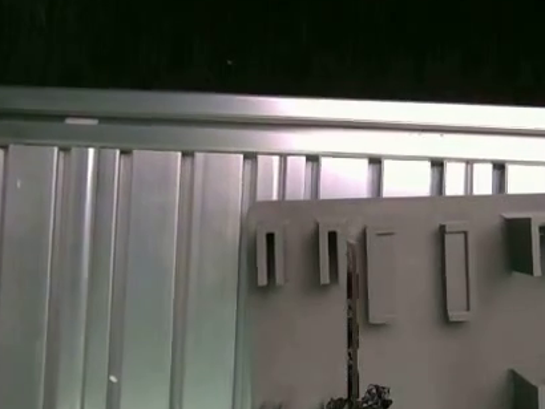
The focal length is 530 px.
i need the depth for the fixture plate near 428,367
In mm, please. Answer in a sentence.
Its depth is about 317 mm.
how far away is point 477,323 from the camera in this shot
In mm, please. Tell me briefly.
Approximately 315 mm.
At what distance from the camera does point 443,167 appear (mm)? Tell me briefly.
Somewhere near 327 mm.
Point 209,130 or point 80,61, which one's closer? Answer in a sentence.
Point 209,130 is closest.
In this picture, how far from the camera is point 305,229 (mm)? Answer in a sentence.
Its depth is about 325 mm.
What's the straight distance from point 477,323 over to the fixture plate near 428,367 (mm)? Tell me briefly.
Somewhere around 41 mm.
